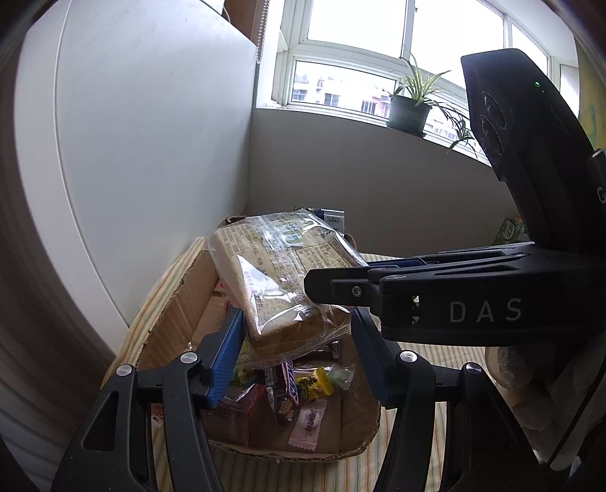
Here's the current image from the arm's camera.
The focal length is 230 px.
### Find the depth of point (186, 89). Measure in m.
It's about 0.231m away.

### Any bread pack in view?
yes

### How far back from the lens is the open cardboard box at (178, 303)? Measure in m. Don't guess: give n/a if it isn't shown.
Its depth is about 0.185m.

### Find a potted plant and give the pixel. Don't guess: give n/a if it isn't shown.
(411, 110)

